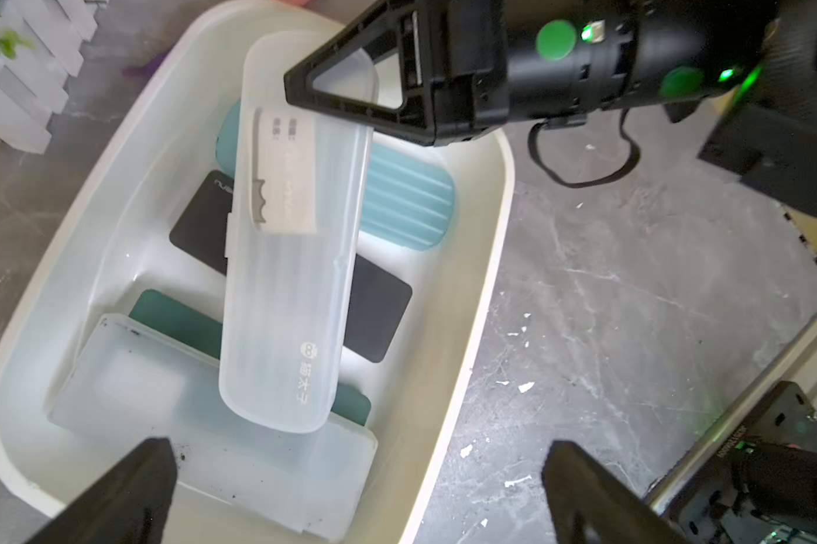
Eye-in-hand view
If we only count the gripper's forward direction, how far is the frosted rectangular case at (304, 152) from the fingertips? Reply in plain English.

Along the tool axis, the frosted rectangular case at (304, 152) sits beyond the tool tip by 5.7 inches.

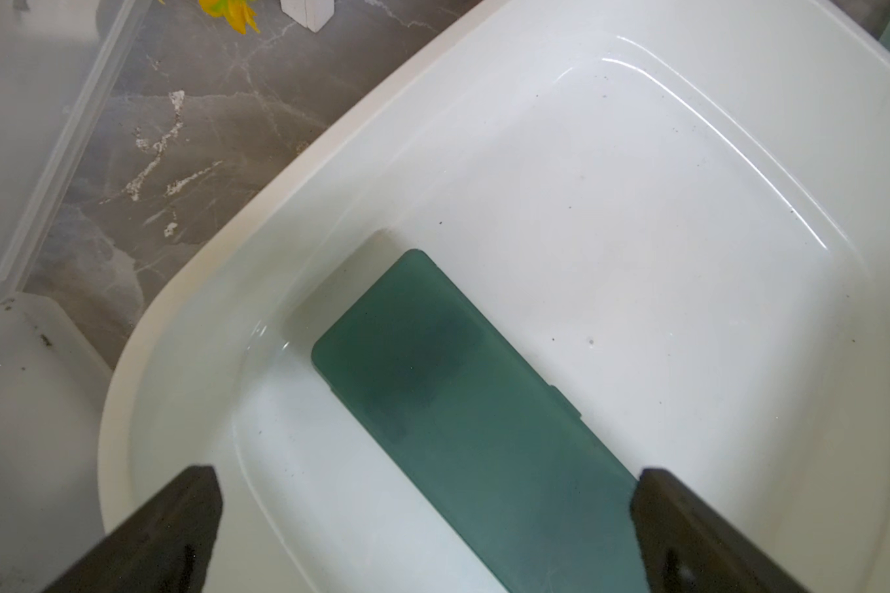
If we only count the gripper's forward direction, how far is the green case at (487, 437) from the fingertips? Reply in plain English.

Along the tool axis, the green case at (487, 437) sits beyond the tool tip by 2.9 inches.

